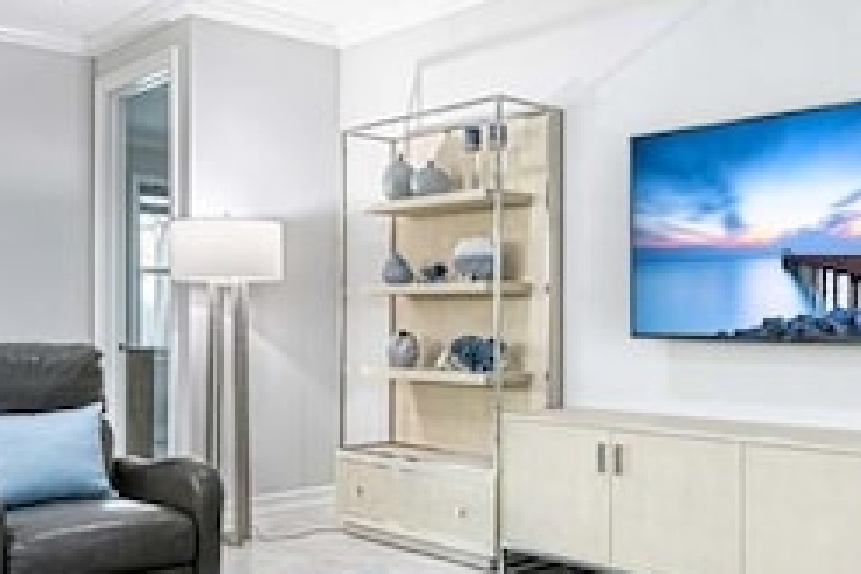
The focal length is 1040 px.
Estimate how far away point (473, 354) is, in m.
4.72
